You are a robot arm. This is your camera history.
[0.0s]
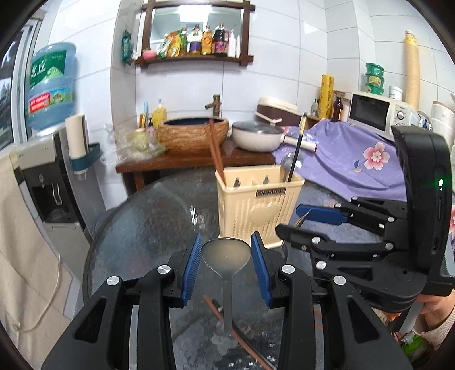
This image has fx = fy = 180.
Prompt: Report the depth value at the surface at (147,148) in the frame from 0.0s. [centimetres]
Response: 78.9

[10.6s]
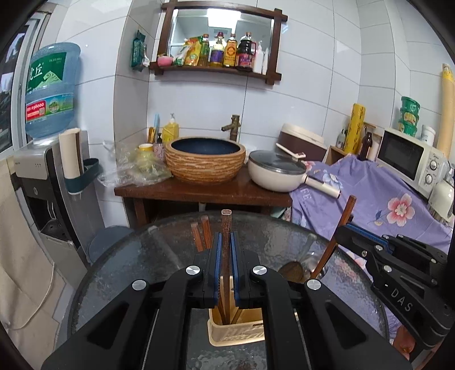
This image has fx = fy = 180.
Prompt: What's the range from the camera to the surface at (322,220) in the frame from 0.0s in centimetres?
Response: 16.3

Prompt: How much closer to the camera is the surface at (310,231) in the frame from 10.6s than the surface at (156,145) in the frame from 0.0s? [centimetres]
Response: 23.9

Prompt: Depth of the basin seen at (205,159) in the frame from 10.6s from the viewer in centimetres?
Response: 66.3

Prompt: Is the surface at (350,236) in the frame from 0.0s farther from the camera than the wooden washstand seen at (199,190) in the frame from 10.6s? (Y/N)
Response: N.

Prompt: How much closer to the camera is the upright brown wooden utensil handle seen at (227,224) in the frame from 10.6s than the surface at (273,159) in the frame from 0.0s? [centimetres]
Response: 74.7

